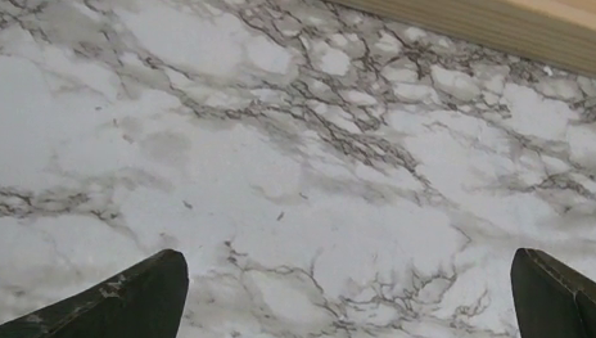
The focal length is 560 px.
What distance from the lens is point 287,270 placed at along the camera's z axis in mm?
341

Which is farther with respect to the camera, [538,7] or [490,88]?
[490,88]

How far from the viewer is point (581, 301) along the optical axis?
0.316 feet

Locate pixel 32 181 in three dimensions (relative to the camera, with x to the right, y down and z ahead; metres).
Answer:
(-0.148, 0.008, 0.338)

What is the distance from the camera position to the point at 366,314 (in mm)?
338

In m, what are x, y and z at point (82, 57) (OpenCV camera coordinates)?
(-0.130, -0.068, 0.367)

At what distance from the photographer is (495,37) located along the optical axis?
1.325 ft

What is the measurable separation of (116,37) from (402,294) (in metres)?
0.244

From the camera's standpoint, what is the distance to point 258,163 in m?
0.360

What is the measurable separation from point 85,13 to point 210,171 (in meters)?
0.130

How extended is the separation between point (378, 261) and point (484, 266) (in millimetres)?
75

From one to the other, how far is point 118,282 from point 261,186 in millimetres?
235

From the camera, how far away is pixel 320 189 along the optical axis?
360 mm

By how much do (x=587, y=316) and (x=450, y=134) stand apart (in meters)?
0.305

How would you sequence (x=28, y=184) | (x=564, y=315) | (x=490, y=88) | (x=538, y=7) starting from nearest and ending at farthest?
1. (x=564, y=315)
2. (x=28, y=184)
3. (x=538, y=7)
4. (x=490, y=88)

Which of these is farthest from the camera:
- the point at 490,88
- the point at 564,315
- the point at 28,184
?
the point at 490,88

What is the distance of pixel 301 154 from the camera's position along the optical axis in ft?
1.201

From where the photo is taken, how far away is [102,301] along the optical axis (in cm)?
10.8

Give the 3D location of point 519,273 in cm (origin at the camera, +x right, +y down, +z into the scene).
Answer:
(5.8, 2.7, 13.7)

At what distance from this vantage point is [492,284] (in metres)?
0.355

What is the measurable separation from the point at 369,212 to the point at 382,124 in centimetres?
6.4
